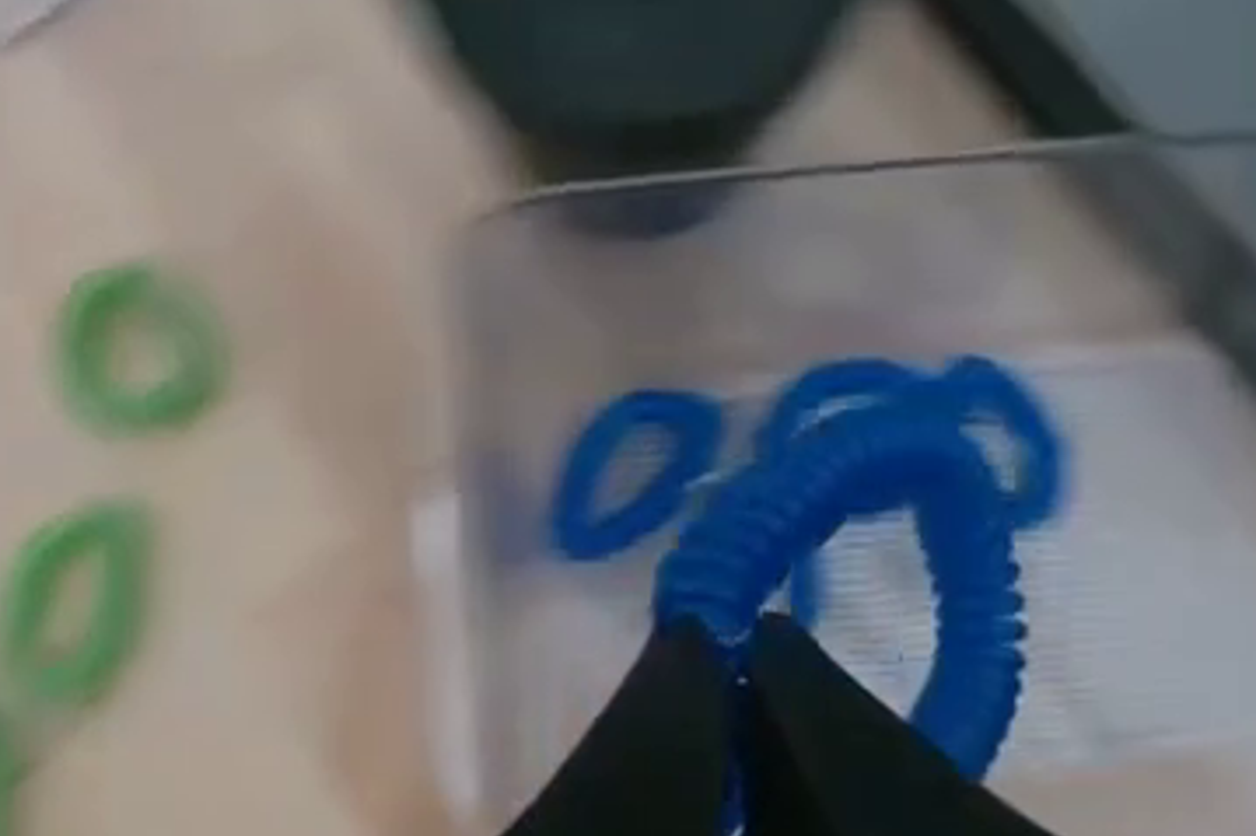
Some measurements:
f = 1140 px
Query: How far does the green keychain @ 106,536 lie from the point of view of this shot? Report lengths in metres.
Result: 0.336 m
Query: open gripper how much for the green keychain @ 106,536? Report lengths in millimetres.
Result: 41 mm
